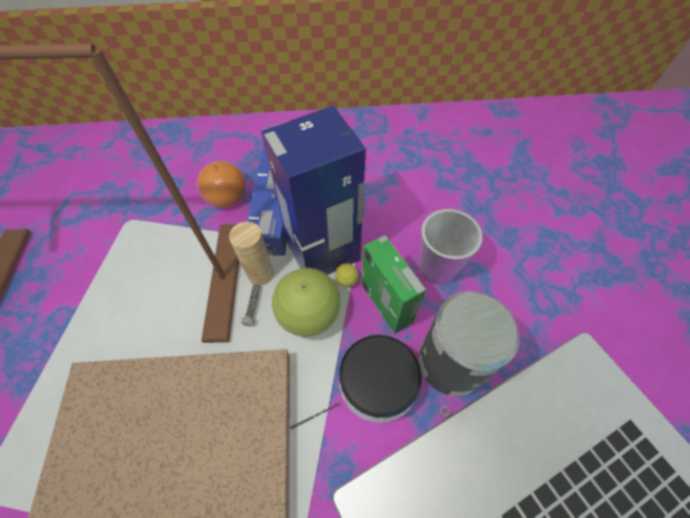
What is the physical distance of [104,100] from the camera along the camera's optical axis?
2.425 feet

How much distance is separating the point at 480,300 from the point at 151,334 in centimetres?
36.5

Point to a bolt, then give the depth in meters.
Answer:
(251,307), 0.470 meters

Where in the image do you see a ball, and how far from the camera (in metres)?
[346, 275], 0.473 metres

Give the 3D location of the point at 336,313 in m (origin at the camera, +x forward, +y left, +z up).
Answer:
(0.434, 0.009, -0.059)

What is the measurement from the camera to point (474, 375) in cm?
35.2

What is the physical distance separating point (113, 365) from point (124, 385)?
0.089 feet

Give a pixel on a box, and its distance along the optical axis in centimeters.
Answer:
[318,187], 35.9 centimeters

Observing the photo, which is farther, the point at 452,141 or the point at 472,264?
the point at 452,141

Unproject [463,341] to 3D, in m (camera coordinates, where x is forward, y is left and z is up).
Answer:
(0.348, -0.102, -0.071)

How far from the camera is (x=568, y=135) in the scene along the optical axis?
63.0cm

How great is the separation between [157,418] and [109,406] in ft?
0.171

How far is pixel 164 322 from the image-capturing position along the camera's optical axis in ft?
1.553

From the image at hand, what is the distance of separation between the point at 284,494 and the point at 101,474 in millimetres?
169

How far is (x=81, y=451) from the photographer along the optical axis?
378 mm

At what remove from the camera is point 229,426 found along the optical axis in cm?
38.9

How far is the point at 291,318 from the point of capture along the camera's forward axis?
0.414 m

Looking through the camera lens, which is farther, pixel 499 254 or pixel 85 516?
pixel 499 254

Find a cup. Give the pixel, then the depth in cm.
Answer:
[449,241], 49.3 cm

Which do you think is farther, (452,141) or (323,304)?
(452,141)

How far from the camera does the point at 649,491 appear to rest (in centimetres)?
37.5
